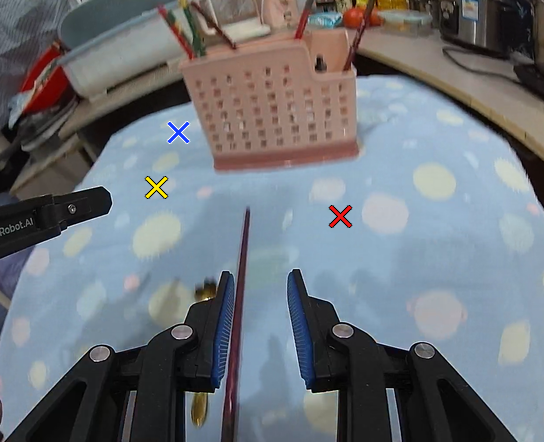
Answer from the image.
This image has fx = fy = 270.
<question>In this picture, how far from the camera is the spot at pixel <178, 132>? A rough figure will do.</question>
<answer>The spot at pixel <178, 132> is at a depth of 46 centimeters.</answer>
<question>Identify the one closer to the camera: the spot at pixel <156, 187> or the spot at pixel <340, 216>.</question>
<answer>Comparing the spot at pixel <156, 187> with the spot at pixel <340, 216>, the nearer to the camera is the spot at pixel <340, 216>.</answer>
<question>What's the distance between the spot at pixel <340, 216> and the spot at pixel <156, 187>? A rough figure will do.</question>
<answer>A straight line from the spot at pixel <340, 216> to the spot at pixel <156, 187> would be 25 centimeters long.</answer>
